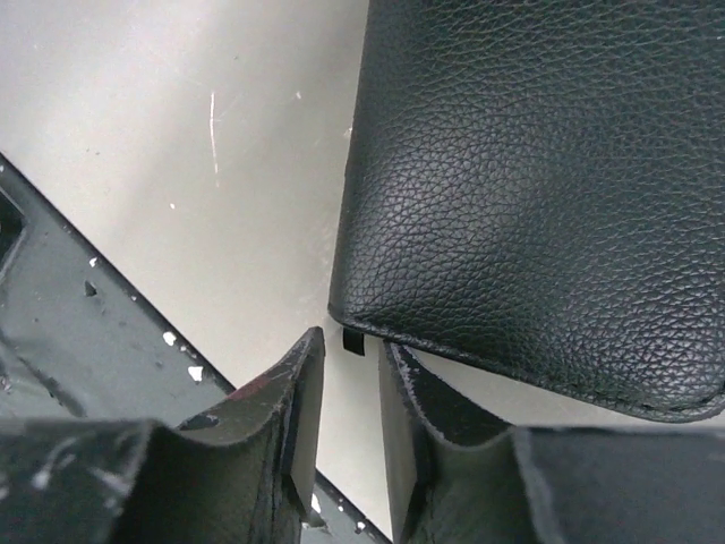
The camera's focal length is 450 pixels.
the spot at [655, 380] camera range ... 103 mm.
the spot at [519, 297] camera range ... 110 mm.
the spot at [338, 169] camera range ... 147 mm.
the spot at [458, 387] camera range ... 148 mm.
